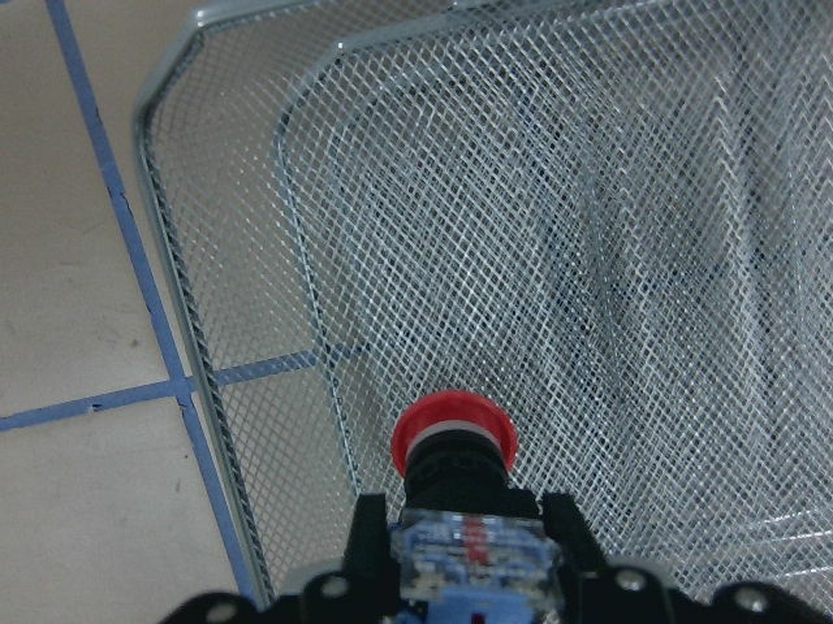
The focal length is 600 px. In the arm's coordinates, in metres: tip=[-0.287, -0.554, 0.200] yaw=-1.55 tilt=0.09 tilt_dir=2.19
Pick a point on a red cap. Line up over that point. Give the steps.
Red cap: pixel (461, 408)
Spot straight below the gripper: (464, 386)
Offset right in the image ≈ -0.001 m
Offset up in the image ≈ 0.021 m, after correcting for the viewing angle (in raw pixels, the point is below the landing spot)
Image right, in the arm's axes = (cos(yaw), sin(yaw)) = (cos(-1.55), sin(-1.55)) = (0.021, -1.000)
Image up, in the arm's axes = (-sin(yaw), cos(yaw)) = (1.000, 0.021)
Move = offset right * image right + offset up * image up = -0.001 * (0.021, -1.000) + 0.021 * (1.000, 0.021) = (0.021, 0.001) m
Target = tip + move = (-0.287, -0.554) + (0.021, 0.001) = (-0.266, -0.553) m
Distance to move = sqrt(0.021^2 + 0.001^2) = 0.021 m
Lined up already (within 0.02 m)? 0.021 >= 0.02, so no
